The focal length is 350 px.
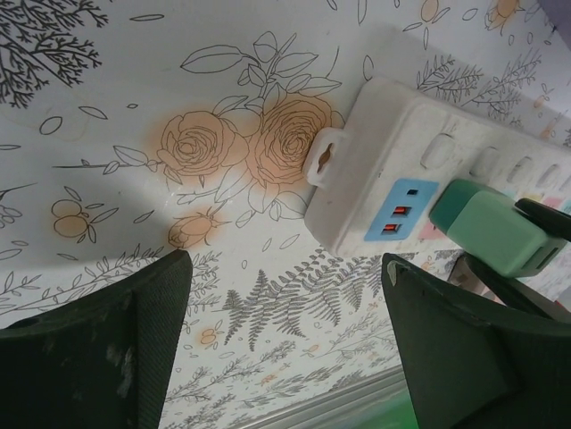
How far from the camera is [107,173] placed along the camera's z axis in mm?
119

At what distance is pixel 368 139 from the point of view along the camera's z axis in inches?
5.45

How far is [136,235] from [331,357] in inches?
8.99

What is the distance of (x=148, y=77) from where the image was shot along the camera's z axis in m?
0.107

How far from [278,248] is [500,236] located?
10.3 centimetres

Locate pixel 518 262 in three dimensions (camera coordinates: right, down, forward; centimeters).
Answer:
(9.9, 2.0, 14.4)

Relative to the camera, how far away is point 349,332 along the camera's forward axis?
0.961 feet

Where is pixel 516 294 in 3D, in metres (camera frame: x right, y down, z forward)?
(0.099, 0.033, 0.146)

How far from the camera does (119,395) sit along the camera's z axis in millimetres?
87

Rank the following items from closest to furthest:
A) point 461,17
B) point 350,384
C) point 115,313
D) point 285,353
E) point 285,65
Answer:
1. point 115,313
2. point 285,65
3. point 461,17
4. point 285,353
5. point 350,384

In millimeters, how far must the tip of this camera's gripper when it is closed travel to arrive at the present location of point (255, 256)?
34

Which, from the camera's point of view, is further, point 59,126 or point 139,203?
point 139,203

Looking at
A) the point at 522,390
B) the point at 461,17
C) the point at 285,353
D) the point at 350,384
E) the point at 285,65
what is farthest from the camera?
the point at 350,384

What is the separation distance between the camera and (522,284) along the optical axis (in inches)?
5.92

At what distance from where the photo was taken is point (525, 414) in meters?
0.063

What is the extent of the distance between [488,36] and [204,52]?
0.459 feet

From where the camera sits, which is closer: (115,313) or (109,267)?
(115,313)

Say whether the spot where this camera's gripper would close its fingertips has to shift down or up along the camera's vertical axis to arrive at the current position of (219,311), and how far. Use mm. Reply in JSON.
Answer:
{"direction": "down", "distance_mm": 34}

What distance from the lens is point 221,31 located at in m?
0.110

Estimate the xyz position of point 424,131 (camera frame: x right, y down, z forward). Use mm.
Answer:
(56, -33, 136)

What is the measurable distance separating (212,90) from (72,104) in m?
0.043

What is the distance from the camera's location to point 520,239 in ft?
0.469

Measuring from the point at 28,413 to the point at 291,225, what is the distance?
5.15 inches

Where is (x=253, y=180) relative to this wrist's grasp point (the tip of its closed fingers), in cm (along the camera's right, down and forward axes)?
(-1.3, -3.4, 0.1)

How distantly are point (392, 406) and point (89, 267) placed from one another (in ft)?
1.753

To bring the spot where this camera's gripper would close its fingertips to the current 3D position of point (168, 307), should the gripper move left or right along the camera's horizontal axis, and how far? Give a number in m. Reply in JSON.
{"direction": "left", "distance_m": 0.041}
